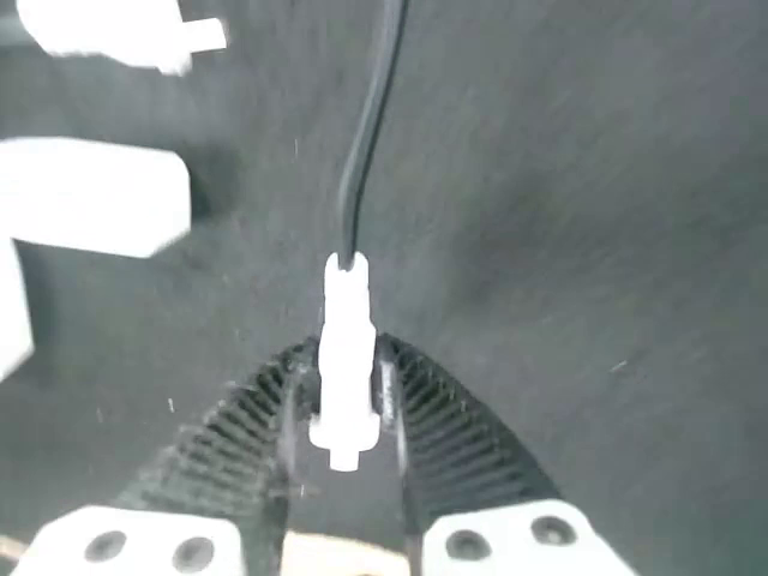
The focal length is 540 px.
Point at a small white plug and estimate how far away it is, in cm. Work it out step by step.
Pixel: (348, 359)
Endpoints: (318, 361), (372, 361)
Span in the image = 372 − 318 = 54 px
Physical span ≈ 1.2 cm
Distance from the camera = focal length × physical span ÷ span in the image = 540 × 1.2 ÷ 54 = 12.0 cm
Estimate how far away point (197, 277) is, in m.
0.172
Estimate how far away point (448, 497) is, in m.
0.082
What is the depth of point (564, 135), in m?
0.155
